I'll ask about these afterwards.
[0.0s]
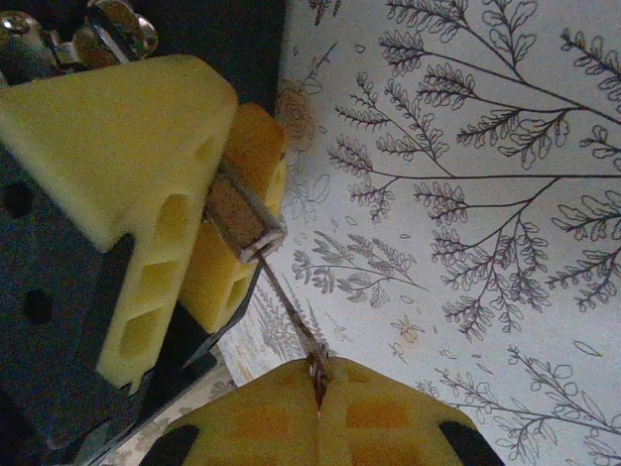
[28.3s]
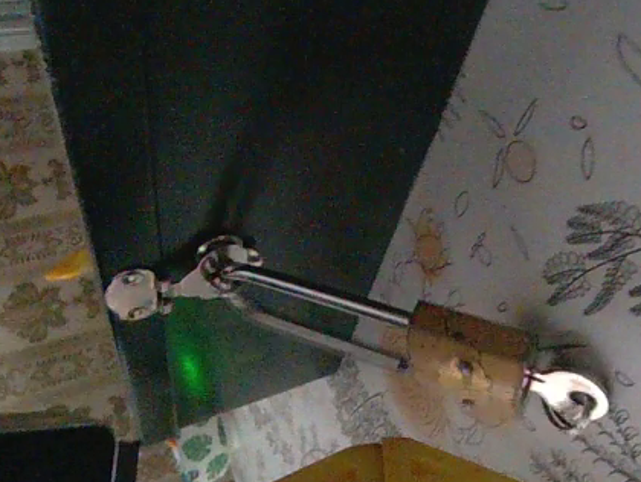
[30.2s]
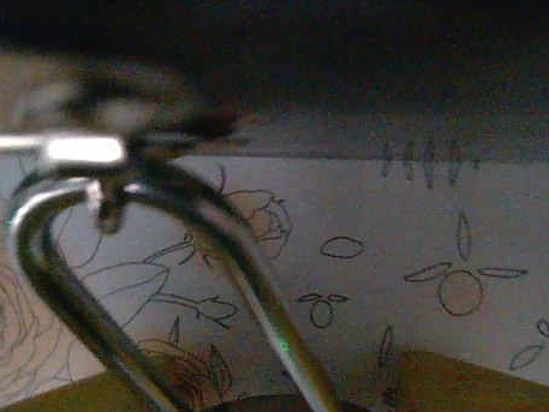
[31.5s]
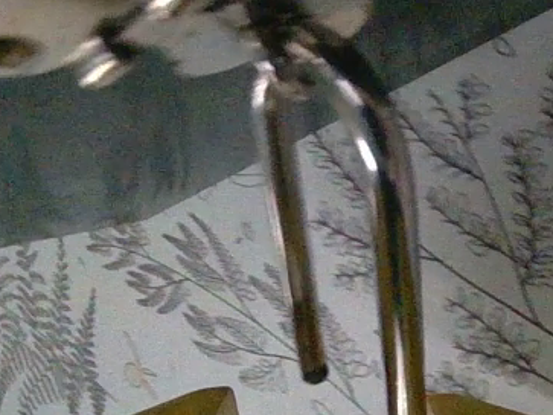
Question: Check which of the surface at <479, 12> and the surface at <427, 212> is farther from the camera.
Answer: The surface at <427, 212>.

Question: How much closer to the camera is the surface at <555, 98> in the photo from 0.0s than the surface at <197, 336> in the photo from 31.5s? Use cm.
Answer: 8.9 cm.

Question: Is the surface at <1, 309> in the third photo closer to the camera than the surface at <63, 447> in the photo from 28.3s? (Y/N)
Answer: Y.

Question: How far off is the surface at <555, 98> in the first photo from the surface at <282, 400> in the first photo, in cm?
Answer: Approx. 7.8 cm.

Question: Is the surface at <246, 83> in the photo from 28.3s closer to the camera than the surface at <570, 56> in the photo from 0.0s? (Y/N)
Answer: N.

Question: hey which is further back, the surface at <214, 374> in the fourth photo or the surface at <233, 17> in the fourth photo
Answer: The surface at <214, 374> in the fourth photo.

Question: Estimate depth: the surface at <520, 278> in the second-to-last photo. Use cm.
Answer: Approx. 9.1 cm.

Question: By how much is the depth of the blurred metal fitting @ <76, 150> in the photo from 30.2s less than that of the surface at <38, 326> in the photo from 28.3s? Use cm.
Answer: 64.4 cm.

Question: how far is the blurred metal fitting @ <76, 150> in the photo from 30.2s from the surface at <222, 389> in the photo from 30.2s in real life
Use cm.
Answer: Approx. 6.3 cm.

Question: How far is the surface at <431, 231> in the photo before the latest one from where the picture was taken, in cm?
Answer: Approx. 8.9 cm.

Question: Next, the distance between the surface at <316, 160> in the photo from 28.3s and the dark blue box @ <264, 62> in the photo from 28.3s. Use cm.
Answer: Approx. 3.3 cm.

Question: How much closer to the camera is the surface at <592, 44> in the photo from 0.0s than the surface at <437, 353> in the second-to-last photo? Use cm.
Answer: 2.7 cm.

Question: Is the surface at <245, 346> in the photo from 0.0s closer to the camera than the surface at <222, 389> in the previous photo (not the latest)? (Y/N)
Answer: N.

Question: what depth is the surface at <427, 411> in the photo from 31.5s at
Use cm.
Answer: Approx. 8.2 cm.

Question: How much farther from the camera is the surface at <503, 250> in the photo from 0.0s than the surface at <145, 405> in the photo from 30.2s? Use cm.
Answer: 2.6 cm.

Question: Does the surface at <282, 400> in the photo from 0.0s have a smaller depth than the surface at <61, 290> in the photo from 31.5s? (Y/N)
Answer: Y.

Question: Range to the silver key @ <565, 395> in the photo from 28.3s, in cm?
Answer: Approx. 12.3 cm.

